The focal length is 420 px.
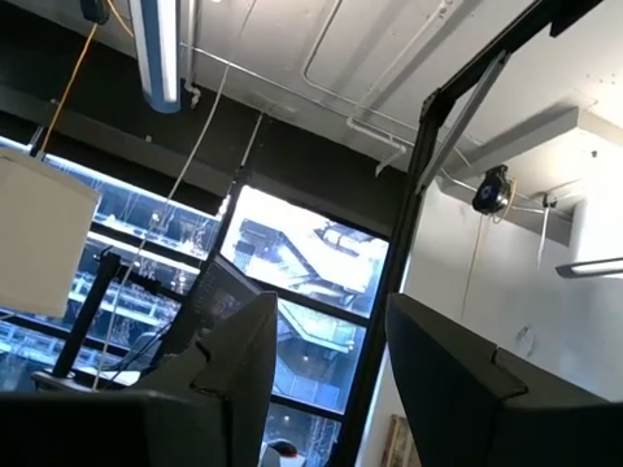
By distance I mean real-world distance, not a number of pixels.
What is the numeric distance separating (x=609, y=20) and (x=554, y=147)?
0.986 m

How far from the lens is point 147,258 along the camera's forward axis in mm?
3405

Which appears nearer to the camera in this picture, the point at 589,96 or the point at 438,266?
the point at 589,96

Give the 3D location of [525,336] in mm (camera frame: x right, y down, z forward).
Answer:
(1686, 819, 3384)

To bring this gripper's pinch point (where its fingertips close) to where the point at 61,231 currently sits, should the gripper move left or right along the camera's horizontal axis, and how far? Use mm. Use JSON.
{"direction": "left", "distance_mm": 378}

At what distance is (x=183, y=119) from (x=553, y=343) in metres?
3.514

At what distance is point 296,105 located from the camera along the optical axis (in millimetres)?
3677

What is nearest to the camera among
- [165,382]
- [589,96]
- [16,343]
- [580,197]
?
[165,382]

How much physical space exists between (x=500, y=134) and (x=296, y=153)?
5.537 feet

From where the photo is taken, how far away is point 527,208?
12.344 feet

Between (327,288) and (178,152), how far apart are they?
175.6cm

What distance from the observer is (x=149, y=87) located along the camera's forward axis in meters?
2.256

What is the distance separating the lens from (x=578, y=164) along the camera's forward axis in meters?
3.181

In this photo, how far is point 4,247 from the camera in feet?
1.746

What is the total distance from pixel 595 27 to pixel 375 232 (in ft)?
7.108

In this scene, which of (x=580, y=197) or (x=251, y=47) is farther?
(x=580, y=197)

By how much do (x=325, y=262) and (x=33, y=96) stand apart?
2.746 meters

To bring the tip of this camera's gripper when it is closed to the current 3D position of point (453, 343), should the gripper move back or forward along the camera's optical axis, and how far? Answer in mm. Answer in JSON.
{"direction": "back", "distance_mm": 33}

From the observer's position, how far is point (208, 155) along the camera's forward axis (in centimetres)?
361.6

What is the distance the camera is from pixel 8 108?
3.119m

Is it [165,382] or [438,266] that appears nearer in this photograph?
[165,382]

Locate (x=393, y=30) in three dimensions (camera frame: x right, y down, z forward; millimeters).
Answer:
(516, -1284, 2684)

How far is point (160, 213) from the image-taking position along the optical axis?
3497mm

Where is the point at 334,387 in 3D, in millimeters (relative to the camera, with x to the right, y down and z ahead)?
(194, 1355, 3697)

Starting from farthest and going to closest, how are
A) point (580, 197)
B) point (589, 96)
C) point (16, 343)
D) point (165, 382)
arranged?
point (580, 197) → point (16, 343) → point (589, 96) → point (165, 382)

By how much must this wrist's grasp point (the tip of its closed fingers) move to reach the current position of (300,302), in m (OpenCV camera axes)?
(-0.109, 0.596, 3.620)

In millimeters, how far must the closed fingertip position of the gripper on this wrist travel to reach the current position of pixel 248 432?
44
